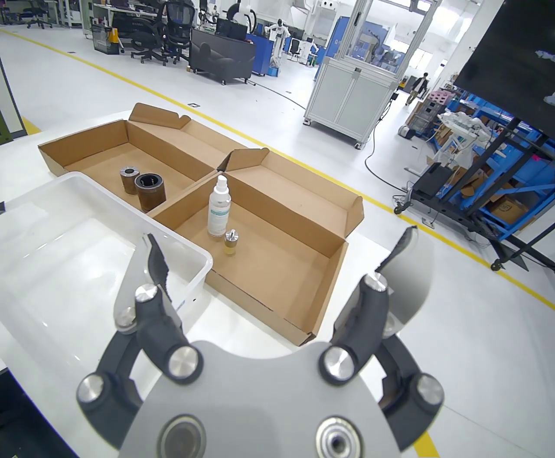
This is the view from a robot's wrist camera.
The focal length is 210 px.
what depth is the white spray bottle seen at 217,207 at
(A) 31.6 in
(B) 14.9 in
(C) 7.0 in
B
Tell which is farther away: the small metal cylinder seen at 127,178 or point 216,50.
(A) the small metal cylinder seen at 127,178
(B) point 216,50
B
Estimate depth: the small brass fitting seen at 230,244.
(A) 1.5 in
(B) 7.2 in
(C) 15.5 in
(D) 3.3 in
C
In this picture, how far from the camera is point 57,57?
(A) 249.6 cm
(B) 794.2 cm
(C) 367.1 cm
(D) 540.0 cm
A
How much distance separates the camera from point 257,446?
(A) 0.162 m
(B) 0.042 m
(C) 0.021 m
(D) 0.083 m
B
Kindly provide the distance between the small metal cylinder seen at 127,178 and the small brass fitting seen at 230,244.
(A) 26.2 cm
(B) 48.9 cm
A
